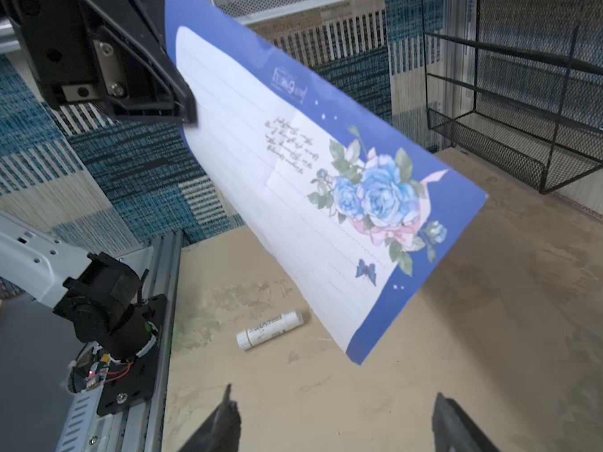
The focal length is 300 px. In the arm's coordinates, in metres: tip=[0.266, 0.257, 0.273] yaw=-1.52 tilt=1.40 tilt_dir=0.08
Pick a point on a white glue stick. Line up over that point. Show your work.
White glue stick: pixel (281, 324)
Where the gripper would land: below the image
Gap right in the image: about -0.119 m
Gap up in the image: about 0.246 m
Image right, in the arm's axes = (cos(yaw), sin(yaw)) = (cos(-1.52), sin(-1.52)) = (0.051, -0.999)
Image up, in the arm's axes = (-sin(yaw), cos(yaw)) = (0.999, 0.051)
Move = gap right * image right + gap up * image up = -0.119 * (0.051, -0.999) + 0.246 * (0.999, 0.051) = (0.240, 0.131) m
Target = tip + move = (0.266, 0.257) + (0.240, 0.131) = (0.506, 0.388) m
Distance to move = sqrt(0.240^2 + 0.131^2) = 0.273 m
Already lined up (within 0.02 m)? 0.273 >= 0.02, so no
